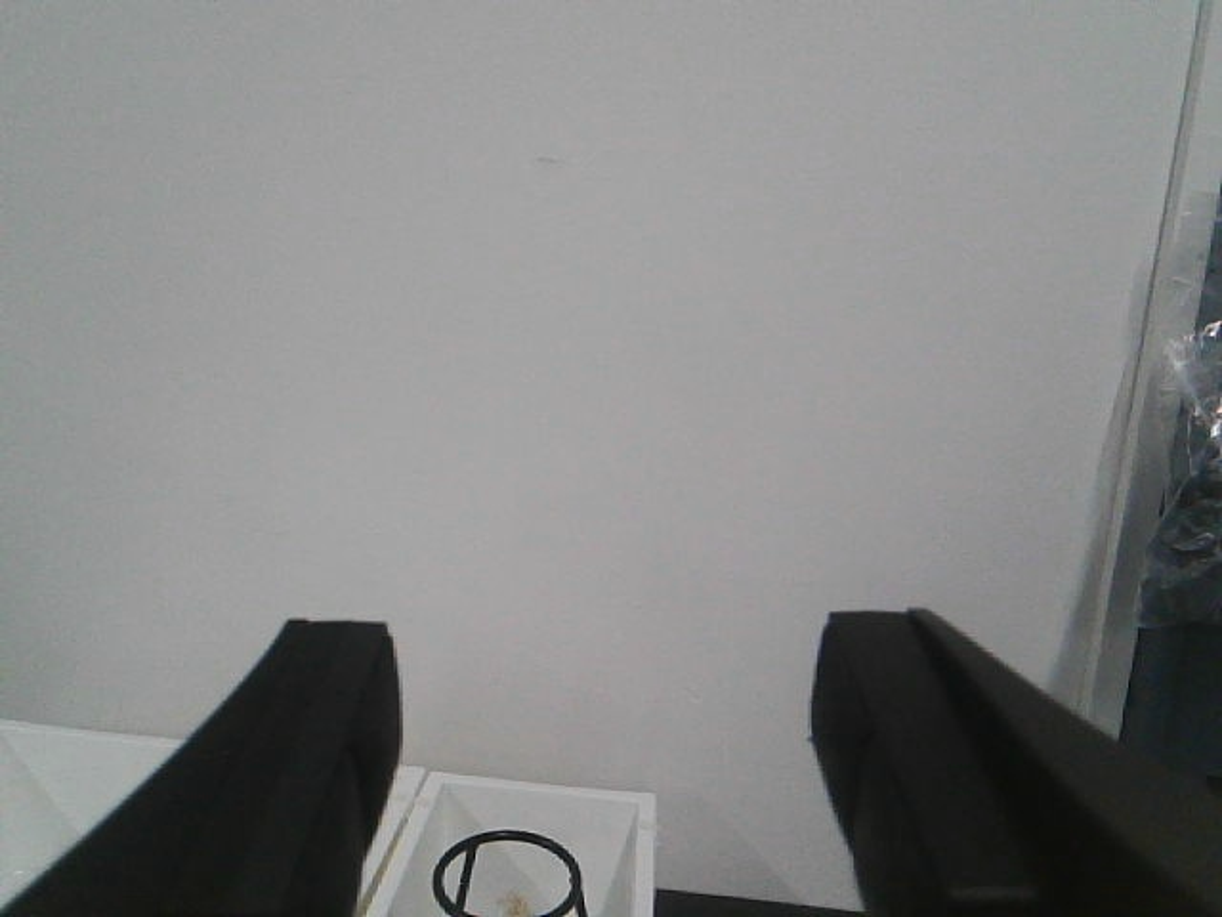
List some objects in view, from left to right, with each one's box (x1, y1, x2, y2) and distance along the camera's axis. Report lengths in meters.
white open box: [0, 720, 424, 907], 0.672 m
white open box: [365, 772, 655, 917], 0.641 m
black ring: [432, 829, 586, 917], 0.561 m
clear plastic bag: [1140, 323, 1222, 627], 0.564 m

